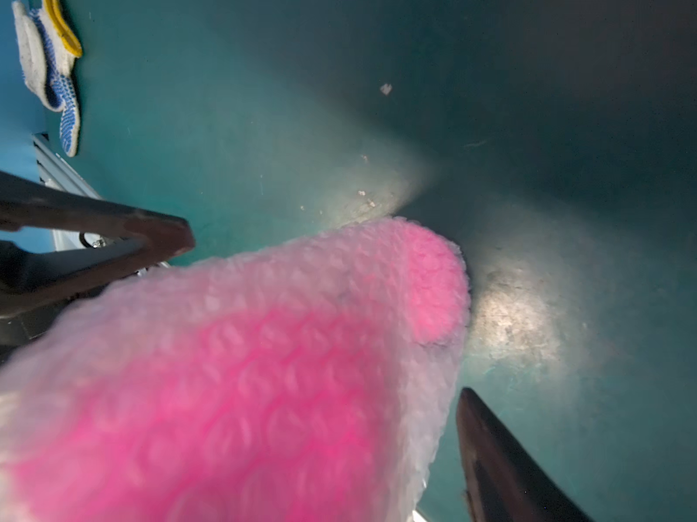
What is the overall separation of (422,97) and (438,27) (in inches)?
1.16

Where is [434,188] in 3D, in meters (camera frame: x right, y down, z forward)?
(0.049, -0.038, 0.163)

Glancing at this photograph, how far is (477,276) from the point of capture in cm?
16.5

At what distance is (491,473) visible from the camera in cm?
7.8

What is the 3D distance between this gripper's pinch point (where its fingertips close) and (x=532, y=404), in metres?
0.130

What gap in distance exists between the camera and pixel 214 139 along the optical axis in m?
0.242

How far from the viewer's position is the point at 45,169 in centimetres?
45.0

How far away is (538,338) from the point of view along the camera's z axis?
0.515ft

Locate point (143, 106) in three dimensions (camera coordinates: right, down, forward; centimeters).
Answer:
(-19.6, -13.8, 27.9)

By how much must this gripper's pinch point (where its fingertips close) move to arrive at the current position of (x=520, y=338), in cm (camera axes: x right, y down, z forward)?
(9.3, -0.8, 6.5)

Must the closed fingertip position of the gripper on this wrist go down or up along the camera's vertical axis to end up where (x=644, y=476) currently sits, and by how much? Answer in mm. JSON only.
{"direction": "down", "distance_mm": 55}

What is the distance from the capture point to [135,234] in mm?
108

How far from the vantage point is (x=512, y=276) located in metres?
0.155

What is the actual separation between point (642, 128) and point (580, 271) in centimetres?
6.1

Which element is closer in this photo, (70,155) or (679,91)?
(679,91)

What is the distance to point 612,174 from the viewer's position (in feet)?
0.405

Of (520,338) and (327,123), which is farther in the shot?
(327,123)

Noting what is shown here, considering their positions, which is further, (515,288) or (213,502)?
(515,288)

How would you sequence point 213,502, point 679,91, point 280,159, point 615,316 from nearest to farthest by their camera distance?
point 213,502, point 679,91, point 615,316, point 280,159

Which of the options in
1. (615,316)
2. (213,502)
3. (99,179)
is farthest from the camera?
(99,179)

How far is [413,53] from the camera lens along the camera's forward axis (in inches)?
5.89

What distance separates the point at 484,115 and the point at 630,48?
5.5 centimetres

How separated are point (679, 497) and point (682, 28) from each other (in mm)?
198

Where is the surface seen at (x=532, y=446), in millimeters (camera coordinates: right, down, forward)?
(110, 104, 176)

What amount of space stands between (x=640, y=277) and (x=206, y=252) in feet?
1.035

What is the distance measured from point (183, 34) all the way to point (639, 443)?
383mm

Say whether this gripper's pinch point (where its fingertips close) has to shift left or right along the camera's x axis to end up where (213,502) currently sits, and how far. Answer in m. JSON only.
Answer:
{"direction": "left", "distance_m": 0.029}
